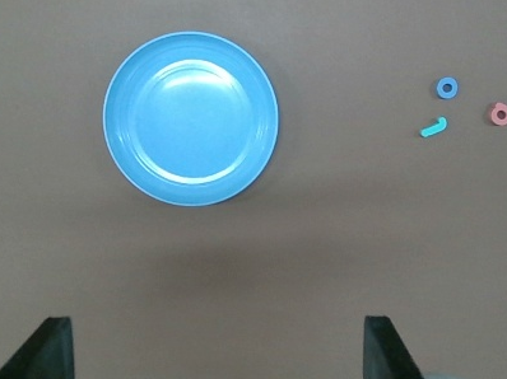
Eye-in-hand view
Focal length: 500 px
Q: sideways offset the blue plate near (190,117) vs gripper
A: left by 6.1cm
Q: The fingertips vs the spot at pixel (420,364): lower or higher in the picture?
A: higher
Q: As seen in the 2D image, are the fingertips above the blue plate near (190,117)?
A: no
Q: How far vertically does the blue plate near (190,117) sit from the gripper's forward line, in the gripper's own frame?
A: up by 5.2cm
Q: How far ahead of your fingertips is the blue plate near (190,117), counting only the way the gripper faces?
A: 41.9cm
